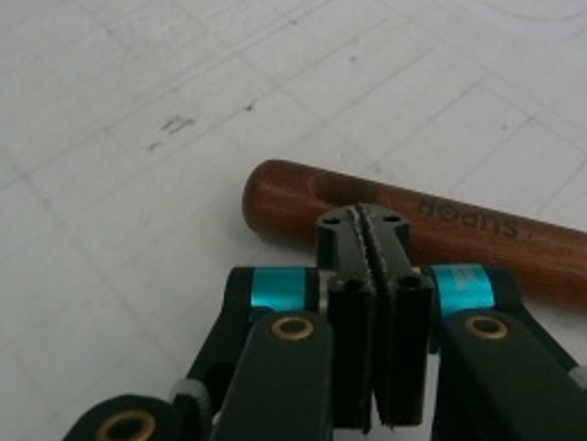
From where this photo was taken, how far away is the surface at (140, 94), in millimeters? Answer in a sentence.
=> Relative to the camera, the surface at (140, 94) sits at a depth of 146 millimeters.
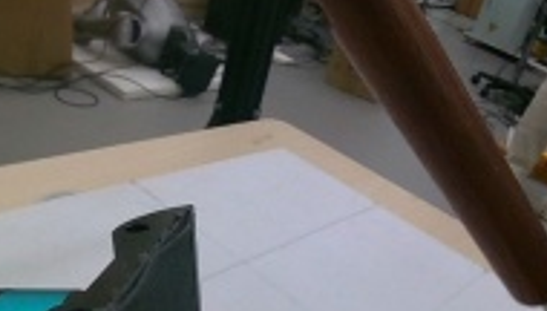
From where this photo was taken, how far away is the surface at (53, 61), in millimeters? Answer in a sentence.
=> Relative to the camera, the surface at (53, 61) sits at a depth of 2304 millimeters.
